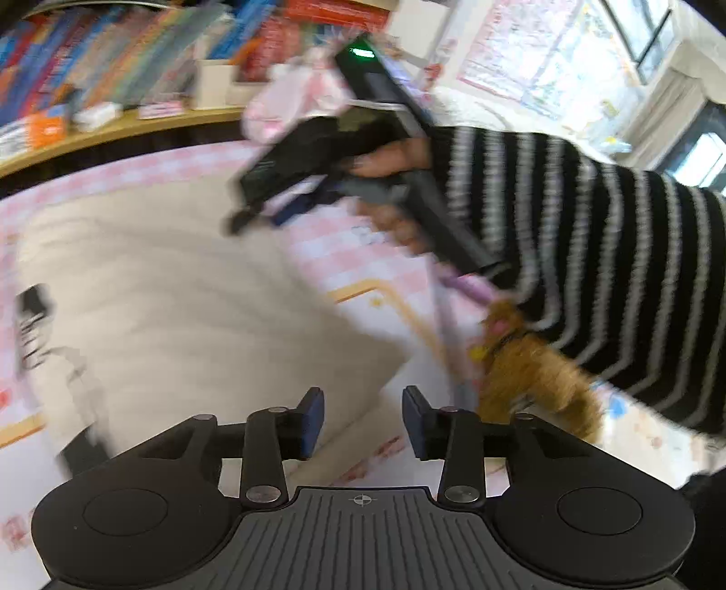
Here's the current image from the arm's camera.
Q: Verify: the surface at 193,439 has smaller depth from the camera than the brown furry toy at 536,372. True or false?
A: True
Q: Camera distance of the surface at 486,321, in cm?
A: 30.8
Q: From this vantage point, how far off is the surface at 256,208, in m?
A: 0.223
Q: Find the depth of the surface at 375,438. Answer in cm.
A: 23.9
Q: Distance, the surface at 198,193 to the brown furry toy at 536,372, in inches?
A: 15.0
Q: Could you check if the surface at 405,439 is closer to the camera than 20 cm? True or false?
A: False
